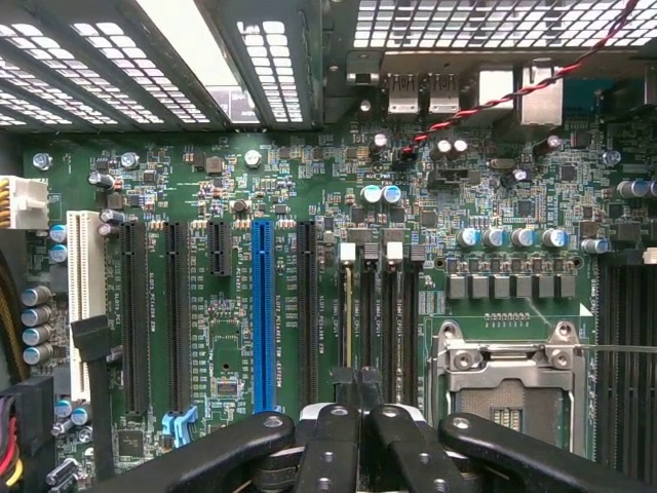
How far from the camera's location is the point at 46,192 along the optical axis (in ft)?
0.62

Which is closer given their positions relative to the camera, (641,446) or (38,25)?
(38,25)

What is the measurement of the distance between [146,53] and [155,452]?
17.8cm

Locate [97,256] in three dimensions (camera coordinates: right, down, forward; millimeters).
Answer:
(-106, 2, 184)

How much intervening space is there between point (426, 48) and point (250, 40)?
0.258 ft

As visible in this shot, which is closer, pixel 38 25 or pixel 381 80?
pixel 38 25

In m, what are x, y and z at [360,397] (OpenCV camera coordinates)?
(0.011, 0.046, 0.127)

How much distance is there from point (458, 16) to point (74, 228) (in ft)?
0.57

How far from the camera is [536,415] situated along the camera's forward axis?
19.2cm

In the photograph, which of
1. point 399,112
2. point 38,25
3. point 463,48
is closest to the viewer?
point 38,25

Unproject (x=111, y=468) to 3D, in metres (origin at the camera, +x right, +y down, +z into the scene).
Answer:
(-0.103, 0.103, 0.190)

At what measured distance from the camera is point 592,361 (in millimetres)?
195

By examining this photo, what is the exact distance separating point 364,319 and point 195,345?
0.270ft

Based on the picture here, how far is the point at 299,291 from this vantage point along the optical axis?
0.19 m

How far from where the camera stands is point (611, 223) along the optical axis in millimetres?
193

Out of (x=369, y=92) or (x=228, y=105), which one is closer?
(x=228, y=105)

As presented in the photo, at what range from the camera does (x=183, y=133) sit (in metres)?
0.19

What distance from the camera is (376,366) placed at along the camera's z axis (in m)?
0.19

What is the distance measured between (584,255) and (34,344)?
264mm

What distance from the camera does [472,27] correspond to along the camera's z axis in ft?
0.45

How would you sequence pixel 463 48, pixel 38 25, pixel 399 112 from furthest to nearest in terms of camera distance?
pixel 399 112
pixel 463 48
pixel 38 25

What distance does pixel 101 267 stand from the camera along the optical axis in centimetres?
18.8

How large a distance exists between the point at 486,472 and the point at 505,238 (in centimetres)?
12.4
